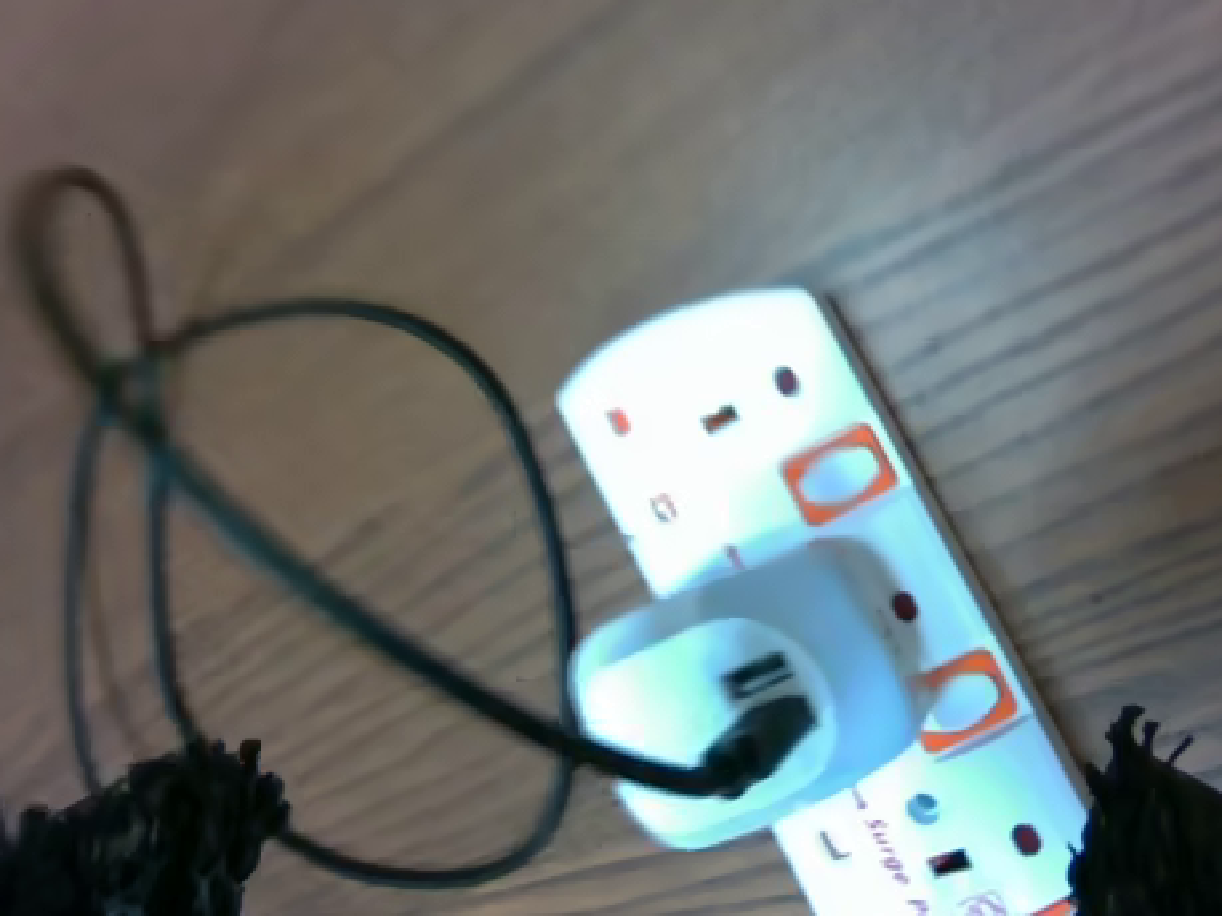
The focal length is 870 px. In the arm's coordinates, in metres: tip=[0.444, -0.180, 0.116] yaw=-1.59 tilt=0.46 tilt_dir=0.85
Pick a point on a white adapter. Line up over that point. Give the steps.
White adapter: pixel (778, 635)
Where the gripper would land: (815, 620)
Gap right in the picture ~ -0.006 m
Gap up in the picture ~ -0.003 m
Picture right, in the arm's axes = (cos(yaw), sin(yaw)) = (cos(-1.59), sin(-1.59)) = (-0.019, -1.000)
Picture up, in the arm's axes = (-sin(yaw), cos(yaw)) = (1.000, -0.019)
Move = gap right * picture right + gap up * picture up = -0.006 * (-0.019, -1.000) + (-0.003) * (1.000, -0.019) = (-0.003, 0.006) m
Target = tip + move = (0.444, -0.180) + (-0.003, 0.006) = (0.441, -0.174) m
Distance to move = sqrt((-0.003)**2 + 0.006**2) = 0.007 m
Lined up already (within 0.02 m)? 0.007 < 0.02, so yes
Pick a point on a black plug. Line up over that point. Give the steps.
Black plug: pixel (749, 749)
Where the gripper would land: (815, 620)
Gap right in the picture ~ -0.006 m
Gap up in the picture ~ -0.017 m
Picture right, in the arm's axes = (cos(yaw), sin(yaw)) = (cos(-1.59), sin(-1.59)) = (-0.019, -1.000)
Picture up, in the arm's axes = (-sin(yaw), cos(yaw)) = (1.000, -0.019)
Move = gap right * picture right + gap up * picture up = -0.006 * (-0.019, -1.000) + (-0.017) * (1.000, -0.019) = (-0.017, 0.006) m
Target = tip + move = (0.444, -0.180) + (-0.017, 0.006) = (0.427, -0.174) m
Distance to move = sqrt((-0.017)**2 + 0.006**2) = 0.018 m
Lined up already (within 0.02 m)? 0.018 < 0.02, so yes
